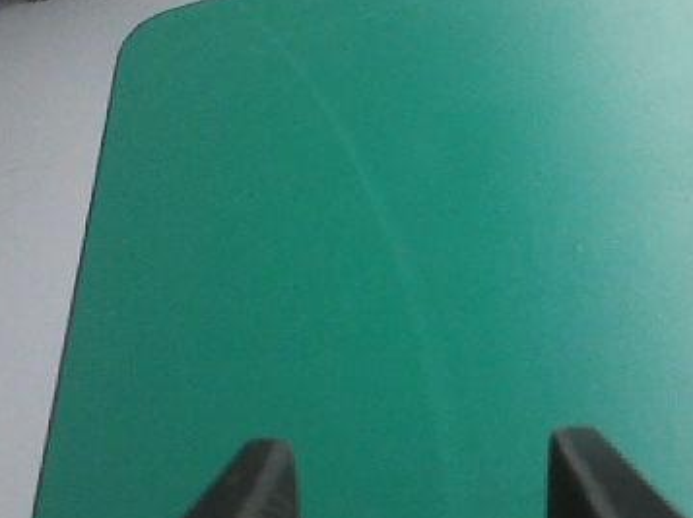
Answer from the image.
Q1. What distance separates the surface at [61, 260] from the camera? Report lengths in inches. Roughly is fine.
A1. 73 inches

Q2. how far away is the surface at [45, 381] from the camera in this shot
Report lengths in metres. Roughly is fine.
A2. 1.71 metres

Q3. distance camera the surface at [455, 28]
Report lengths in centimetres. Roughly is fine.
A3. 52 centimetres

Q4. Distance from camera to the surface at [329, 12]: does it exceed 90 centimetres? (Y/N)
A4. N

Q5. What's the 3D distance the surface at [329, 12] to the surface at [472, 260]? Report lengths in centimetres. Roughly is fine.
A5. 21 centimetres

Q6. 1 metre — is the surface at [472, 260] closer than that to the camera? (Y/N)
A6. Y

